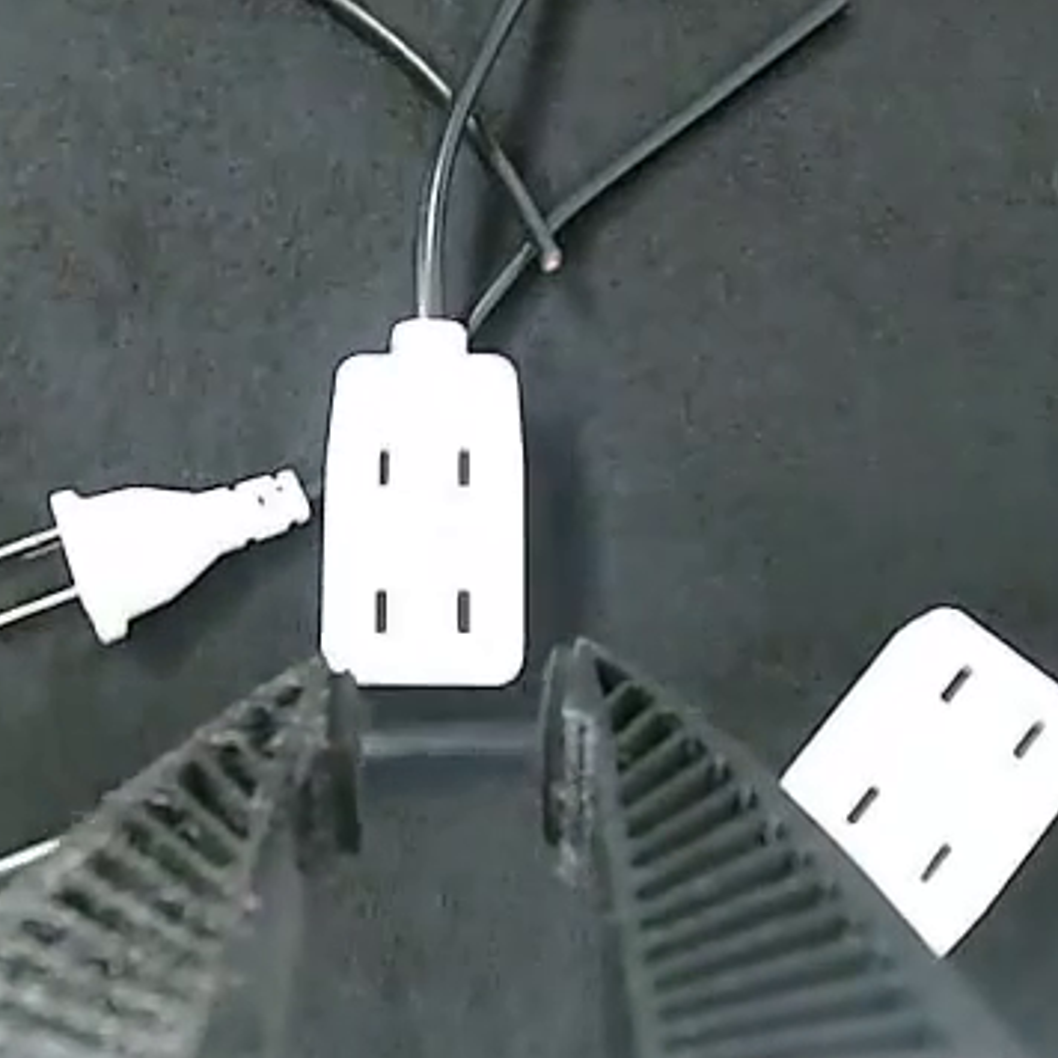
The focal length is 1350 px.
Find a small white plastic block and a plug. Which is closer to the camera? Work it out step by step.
Small white plastic block: pixel (955, 747), depth ≈ 18.5 cm
Plug: pixel (135, 545), depth ≈ 20.9 cm
Compare the depths: 18.5 < 20.9
Closer: small white plastic block
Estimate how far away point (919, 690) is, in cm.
18.9
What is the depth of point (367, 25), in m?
0.235
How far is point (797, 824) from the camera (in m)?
0.104
